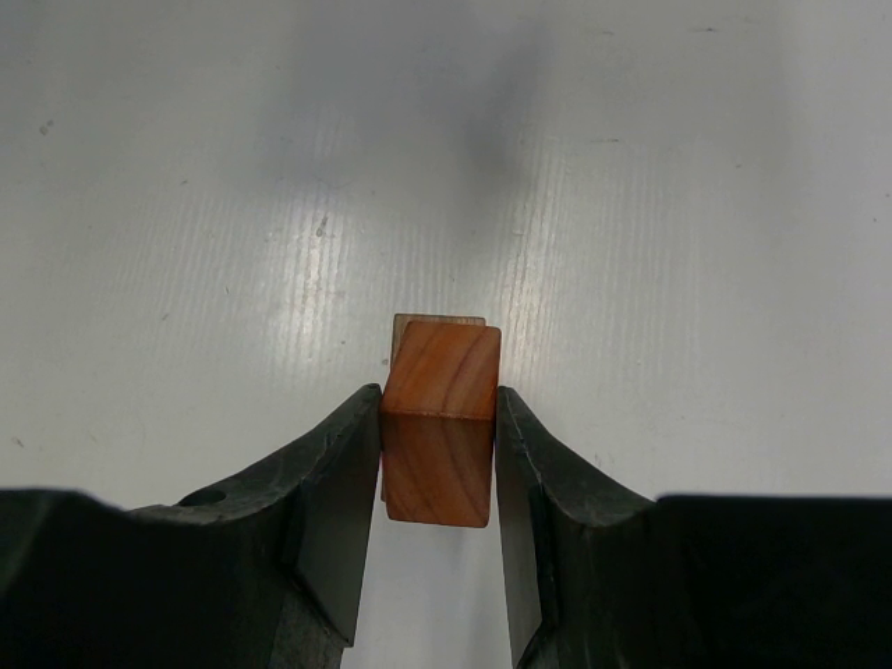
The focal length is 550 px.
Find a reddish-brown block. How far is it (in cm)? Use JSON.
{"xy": [441, 439], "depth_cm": 13.9}
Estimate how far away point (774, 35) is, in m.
0.294
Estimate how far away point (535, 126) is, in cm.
28.6
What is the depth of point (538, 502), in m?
0.074
